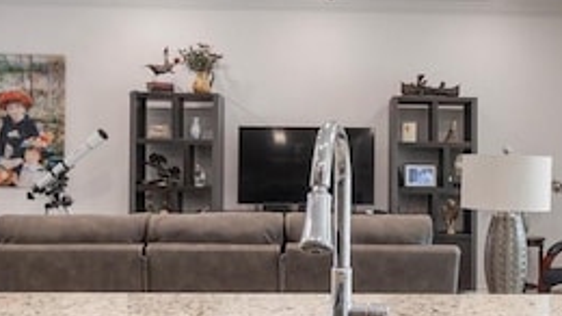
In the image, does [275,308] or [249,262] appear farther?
[249,262]

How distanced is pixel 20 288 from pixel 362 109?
367cm

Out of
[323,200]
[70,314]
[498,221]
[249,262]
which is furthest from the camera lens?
[249,262]

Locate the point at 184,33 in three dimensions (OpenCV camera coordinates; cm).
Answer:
(-79, -105, 652)

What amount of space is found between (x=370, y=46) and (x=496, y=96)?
3.84ft

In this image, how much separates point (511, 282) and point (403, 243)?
69 centimetres

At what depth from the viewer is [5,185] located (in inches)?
263

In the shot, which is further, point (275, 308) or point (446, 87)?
point (446, 87)

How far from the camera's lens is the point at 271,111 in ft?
21.2

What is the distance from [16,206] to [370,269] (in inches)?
168

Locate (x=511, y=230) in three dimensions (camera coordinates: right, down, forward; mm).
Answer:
(884, 277, 2777)

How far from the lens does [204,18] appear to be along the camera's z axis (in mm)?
6508

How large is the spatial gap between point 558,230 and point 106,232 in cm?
427

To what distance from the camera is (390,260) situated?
3318 millimetres

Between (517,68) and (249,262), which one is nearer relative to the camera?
(249,262)

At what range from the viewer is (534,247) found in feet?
19.4

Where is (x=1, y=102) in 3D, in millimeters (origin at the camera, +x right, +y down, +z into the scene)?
(-2327, -460, 6649)

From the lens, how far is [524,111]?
6.33 meters

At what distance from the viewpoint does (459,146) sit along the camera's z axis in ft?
19.9

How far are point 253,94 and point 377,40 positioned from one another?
3.79ft

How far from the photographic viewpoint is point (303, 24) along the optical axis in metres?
6.45

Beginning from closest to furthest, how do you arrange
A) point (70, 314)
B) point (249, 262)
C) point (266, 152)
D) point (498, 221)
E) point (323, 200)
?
point (323, 200) → point (70, 314) → point (498, 221) → point (249, 262) → point (266, 152)

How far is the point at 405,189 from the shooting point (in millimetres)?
6188
